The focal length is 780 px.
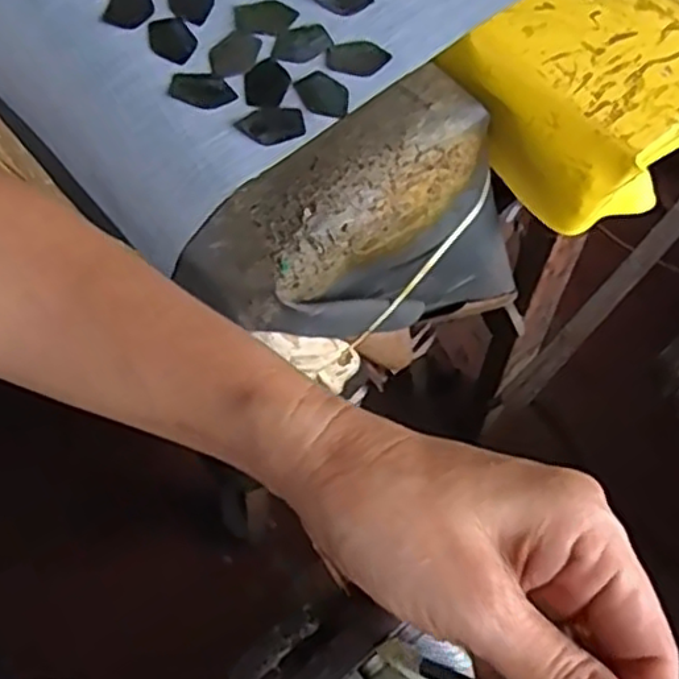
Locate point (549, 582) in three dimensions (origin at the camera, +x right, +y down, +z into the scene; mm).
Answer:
(57, 65, 220)

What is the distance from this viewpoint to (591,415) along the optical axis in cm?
177.3

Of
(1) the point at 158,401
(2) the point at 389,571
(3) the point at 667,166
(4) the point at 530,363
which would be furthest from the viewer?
(4) the point at 530,363

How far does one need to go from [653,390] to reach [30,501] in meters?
1.28

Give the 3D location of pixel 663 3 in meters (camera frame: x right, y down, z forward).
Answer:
(0.320, -0.331, 0.721)

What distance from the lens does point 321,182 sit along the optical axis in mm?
615

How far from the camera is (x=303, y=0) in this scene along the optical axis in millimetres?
685

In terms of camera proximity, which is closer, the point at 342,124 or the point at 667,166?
the point at 342,124

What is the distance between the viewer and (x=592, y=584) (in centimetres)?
21.5

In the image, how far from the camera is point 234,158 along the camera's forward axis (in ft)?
2.04

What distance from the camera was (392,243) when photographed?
673 millimetres

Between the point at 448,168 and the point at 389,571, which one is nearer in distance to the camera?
the point at 389,571

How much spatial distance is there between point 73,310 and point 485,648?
15.8cm

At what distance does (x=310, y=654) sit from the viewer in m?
0.29

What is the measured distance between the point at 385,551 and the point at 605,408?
1.66m

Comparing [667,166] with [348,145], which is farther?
[667,166]

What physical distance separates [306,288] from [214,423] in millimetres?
385

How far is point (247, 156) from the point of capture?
62.3 centimetres

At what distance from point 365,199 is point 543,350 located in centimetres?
61.0

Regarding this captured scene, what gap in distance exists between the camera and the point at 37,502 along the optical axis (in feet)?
4.14

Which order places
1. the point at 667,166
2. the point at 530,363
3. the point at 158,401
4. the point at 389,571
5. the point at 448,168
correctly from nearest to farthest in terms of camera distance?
the point at 389,571 → the point at 158,401 → the point at 448,168 → the point at 667,166 → the point at 530,363

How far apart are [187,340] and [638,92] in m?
0.56

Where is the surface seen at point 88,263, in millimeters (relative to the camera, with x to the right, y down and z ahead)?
(-83, -26, 259)
